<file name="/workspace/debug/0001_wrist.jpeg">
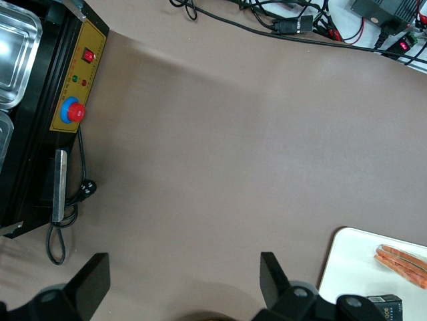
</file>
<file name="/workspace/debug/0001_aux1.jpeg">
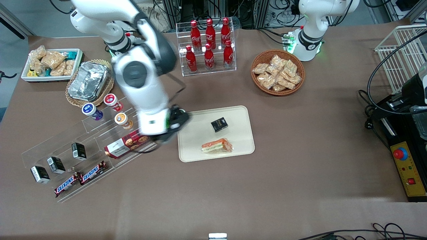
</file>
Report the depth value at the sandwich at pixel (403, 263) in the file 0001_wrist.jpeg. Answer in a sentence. Seen from the camera, the sandwich at pixel (403, 263) in the file 0001_wrist.jpeg lies at a depth of 0.567 meters.
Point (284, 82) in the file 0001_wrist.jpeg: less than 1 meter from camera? Yep.
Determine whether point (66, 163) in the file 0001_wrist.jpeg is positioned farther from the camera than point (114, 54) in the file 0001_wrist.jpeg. Nope.
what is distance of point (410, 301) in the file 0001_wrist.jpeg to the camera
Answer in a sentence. Point (410, 301) in the file 0001_wrist.jpeg has a depth from the camera of 0.603 meters.
